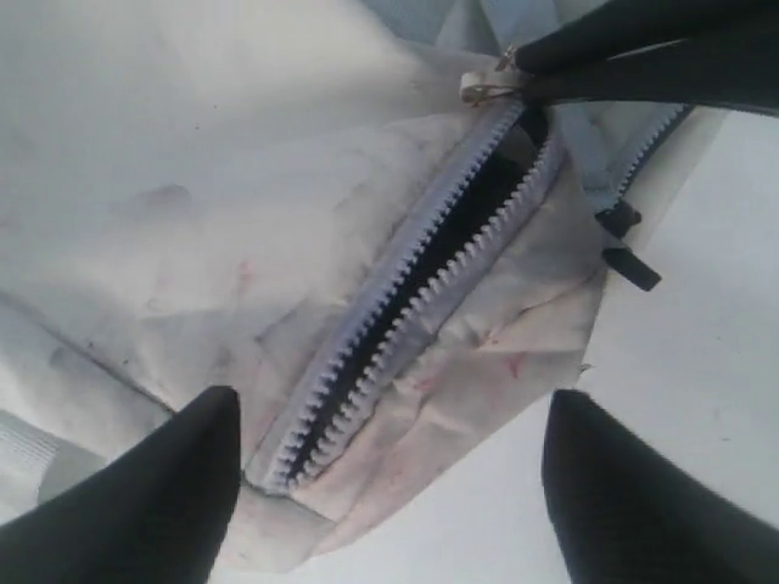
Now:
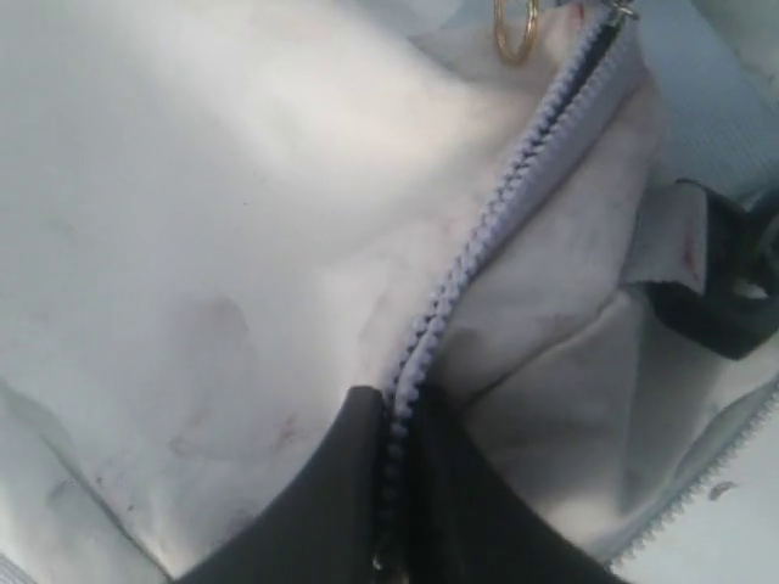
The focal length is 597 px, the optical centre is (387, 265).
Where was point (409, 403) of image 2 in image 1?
on the gripper
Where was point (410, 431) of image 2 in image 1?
on the gripper
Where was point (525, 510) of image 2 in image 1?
on the gripper
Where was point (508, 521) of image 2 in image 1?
on the gripper
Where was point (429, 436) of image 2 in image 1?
on the gripper
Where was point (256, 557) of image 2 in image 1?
on the gripper
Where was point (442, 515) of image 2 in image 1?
on the gripper
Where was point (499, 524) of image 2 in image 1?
on the gripper
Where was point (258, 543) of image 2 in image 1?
on the gripper
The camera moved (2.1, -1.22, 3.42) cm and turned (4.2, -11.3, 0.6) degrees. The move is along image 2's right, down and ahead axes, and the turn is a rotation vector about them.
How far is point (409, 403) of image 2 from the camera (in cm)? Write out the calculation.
Same point in image 1: it moves with the camera, so can't triangulate
Estimated depth ≈ 10.3 cm
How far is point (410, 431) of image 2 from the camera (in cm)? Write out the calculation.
Same point in image 1: it moves with the camera, so can't triangulate
Estimated depth ≈ 9.8 cm
